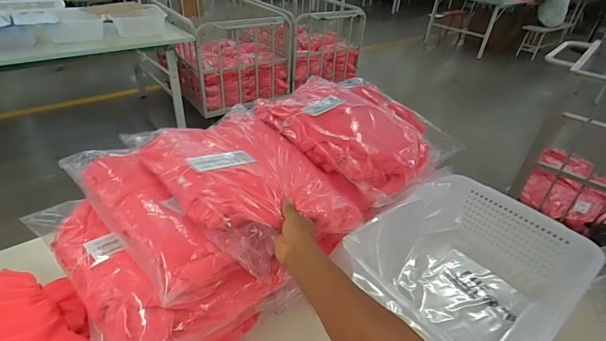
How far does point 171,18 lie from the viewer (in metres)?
2.004

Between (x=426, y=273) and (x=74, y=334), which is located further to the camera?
(x=426, y=273)

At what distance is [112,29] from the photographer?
1864 mm

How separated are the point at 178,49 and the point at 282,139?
1886 millimetres

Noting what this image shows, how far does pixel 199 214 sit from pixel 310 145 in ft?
0.907

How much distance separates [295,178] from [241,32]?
241.2cm

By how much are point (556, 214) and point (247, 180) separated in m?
1.500

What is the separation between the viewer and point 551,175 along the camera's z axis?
58.54 inches

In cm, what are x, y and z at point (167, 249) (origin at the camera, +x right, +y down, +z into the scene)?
(-19.2, 11.3, 48.7)

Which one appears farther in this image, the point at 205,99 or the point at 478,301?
the point at 205,99

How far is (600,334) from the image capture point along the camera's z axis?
641 millimetres

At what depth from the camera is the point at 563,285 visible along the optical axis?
0.688 metres

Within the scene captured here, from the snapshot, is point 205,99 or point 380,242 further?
point 205,99

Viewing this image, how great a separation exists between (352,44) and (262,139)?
218.0 cm

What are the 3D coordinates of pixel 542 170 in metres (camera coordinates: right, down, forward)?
(1.068, 0.001, 1.526)

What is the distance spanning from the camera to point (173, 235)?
50.4cm

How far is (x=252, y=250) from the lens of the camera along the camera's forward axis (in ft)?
1.753

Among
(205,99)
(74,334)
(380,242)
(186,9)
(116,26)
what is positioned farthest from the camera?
(186,9)

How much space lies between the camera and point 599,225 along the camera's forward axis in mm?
1080

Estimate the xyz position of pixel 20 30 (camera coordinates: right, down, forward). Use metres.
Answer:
(-1.356, -0.672, 1.642)

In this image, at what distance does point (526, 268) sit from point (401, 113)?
45.1 centimetres

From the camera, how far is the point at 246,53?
2.480 metres

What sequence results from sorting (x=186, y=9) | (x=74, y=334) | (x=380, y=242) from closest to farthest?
(x=74, y=334)
(x=380, y=242)
(x=186, y=9)
